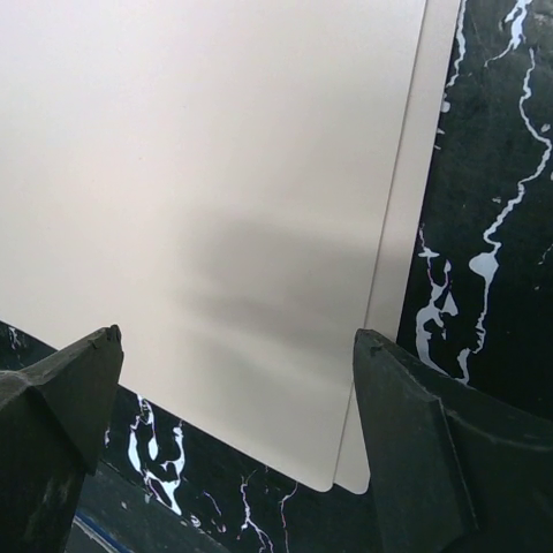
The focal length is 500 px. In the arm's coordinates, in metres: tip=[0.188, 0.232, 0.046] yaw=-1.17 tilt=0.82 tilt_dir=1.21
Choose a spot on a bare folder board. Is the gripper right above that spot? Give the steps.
Bare folder board: pixel (167, 133)
Where the gripper would land: (291, 307)
Offset right in the image: about -0.052 m
Offset up in the image: about 0.057 m
Image right, in the arm's axes = (cos(yaw), sin(yaw)) = (cos(-1.17), sin(-1.17)) = (0.390, -0.921)
Image up, in the arm's axes = (-sin(yaw), cos(yaw)) = (0.921, 0.390)
Move = offset right * image right + offset up * image up = -0.052 * (0.390, -0.921) + 0.057 * (0.921, 0.390) = (0.032, 0.070) m
Goal = tip + move = (0.188, 0.232) + (0.032, 0.070) = (0.220, 0.302) m
Length of the move = sqrt(0.032^2 + 0.070^2) = 0.077 m
Lined up (within 0.02 m)? 0.077 >= 0.02, so no
